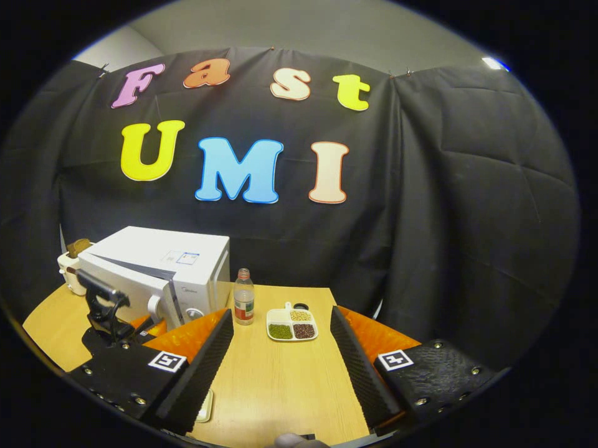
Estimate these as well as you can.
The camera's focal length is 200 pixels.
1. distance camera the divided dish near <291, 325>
It's roughly 547 millimetres from the lens.
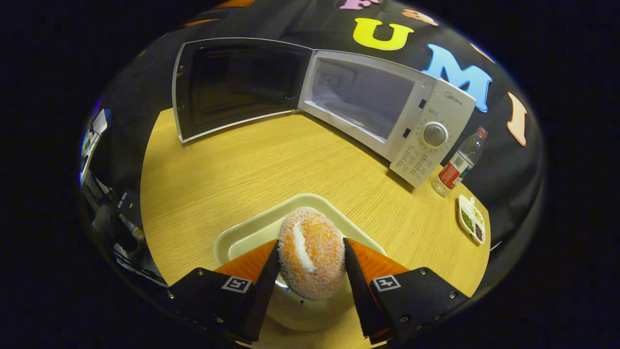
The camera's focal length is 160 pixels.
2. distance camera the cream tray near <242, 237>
It's roughly 163 millimetres from the lens.
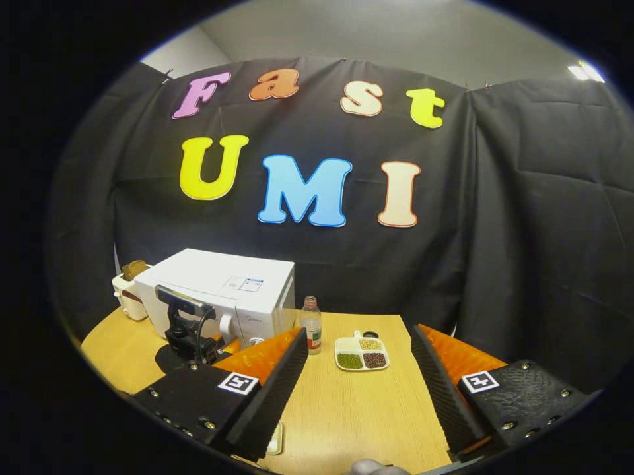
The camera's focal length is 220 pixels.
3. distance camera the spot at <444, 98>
It's roughly 702 millimetres from the lens.
